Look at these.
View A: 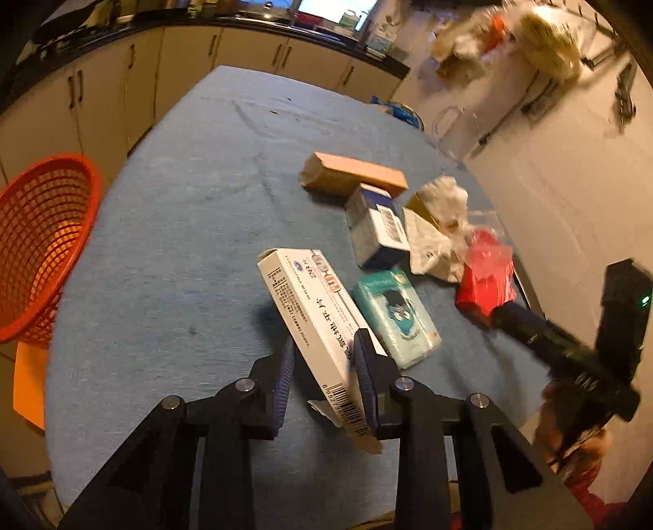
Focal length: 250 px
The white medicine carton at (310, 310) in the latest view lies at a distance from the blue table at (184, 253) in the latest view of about 10 cm.
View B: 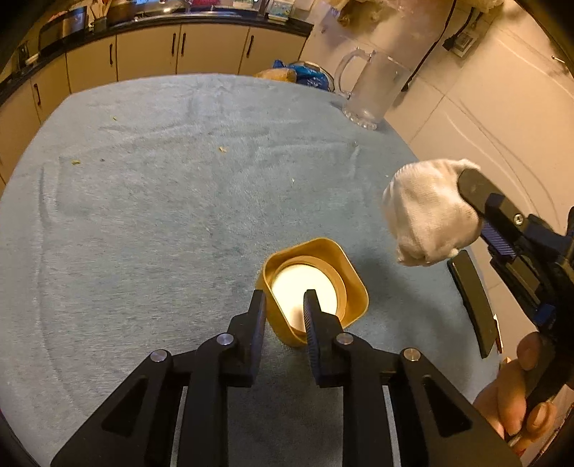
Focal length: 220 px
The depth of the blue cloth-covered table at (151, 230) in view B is 15 cm.
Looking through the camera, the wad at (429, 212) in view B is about 9 cm away.
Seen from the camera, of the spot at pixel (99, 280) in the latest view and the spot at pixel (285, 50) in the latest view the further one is the spot at pixel (285, 50) in the latest view.
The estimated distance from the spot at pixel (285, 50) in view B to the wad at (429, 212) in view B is 133 cm.
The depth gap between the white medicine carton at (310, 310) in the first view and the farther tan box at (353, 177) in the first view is 11 cm.
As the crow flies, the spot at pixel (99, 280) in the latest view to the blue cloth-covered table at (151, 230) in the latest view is 6 cm.
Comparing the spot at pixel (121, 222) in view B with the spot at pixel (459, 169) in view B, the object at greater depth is the spot at pixel (121, 222) in view B.
